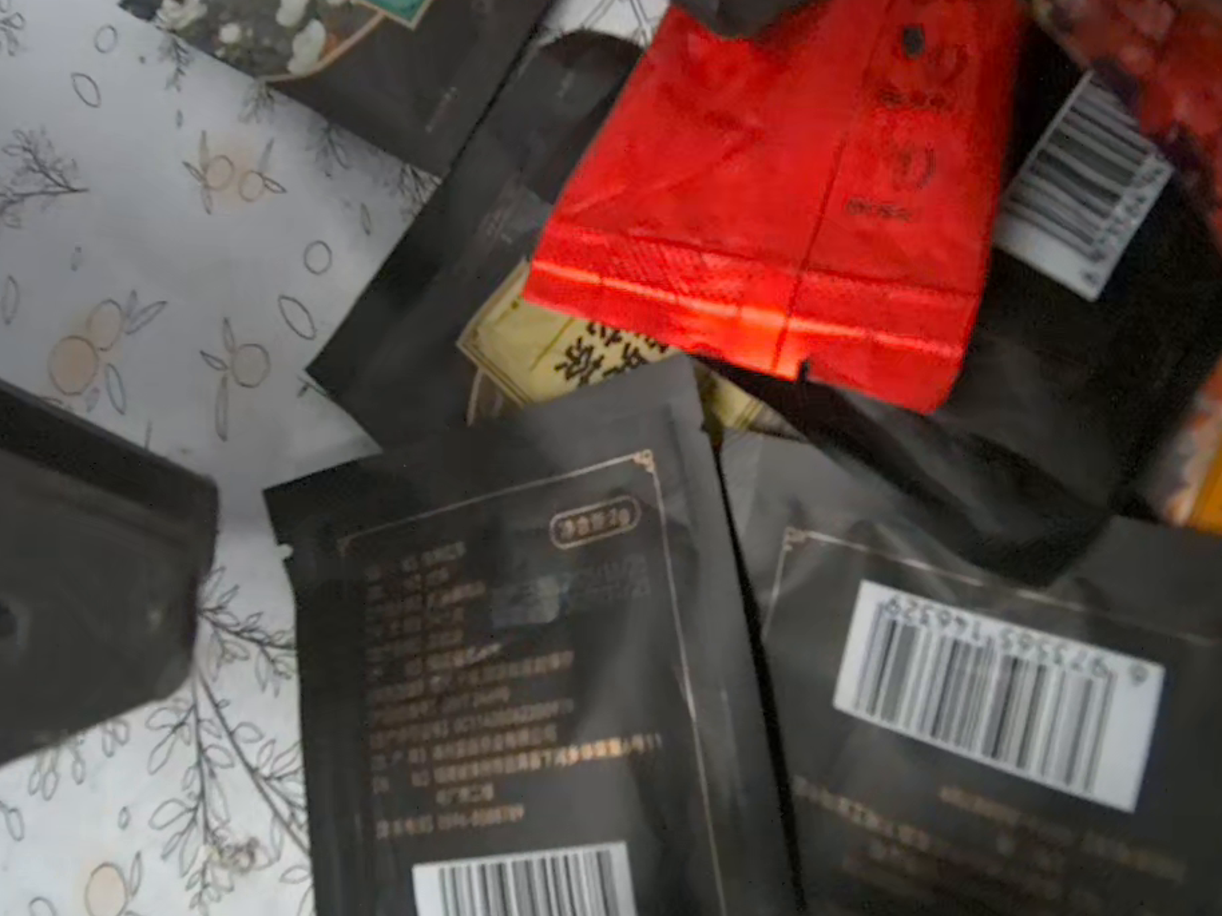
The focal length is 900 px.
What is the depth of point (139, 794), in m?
0.158
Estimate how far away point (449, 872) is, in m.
0.131
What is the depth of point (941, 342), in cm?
9.8
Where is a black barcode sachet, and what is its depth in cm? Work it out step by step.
Pixel: (983, 686)
Edge pixels: (978, 761), (1017, 625)
Apparent size = √((1017 − 978)² + (761 − 625)²) = 141 px
Actual size ≈ 1.6 cm
Depth = focal length × actual size ÷ apparent size = 900 × 1.6 ÷ 141 = 10.2 cm
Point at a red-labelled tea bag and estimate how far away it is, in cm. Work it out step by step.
Pixel: (778, 202)
Edge pixels: (632, 80), (999, 185)
Apparent size = √((999 − 632)² + (185 − 80)²) = 382 px
Actual size ≈ 5.0 cm
Depth = focal length × actual size ÷ apparent size = 900 × 5.0 ÷ 382 = 11.8 cm
